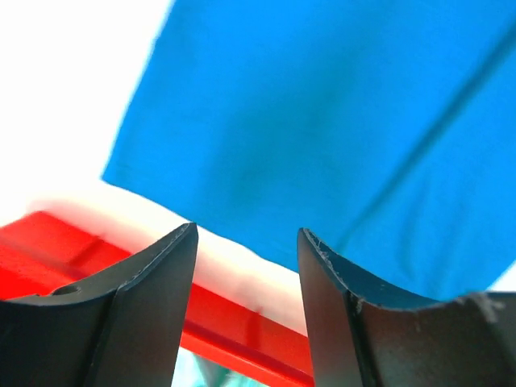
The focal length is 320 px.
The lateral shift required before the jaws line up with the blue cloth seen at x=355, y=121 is 7.4 centimeters to the right.
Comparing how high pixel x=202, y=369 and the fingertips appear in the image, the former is lower.
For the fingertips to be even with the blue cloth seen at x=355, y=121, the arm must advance 10.2 centimeters.
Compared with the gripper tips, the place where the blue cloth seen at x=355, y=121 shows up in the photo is higher.
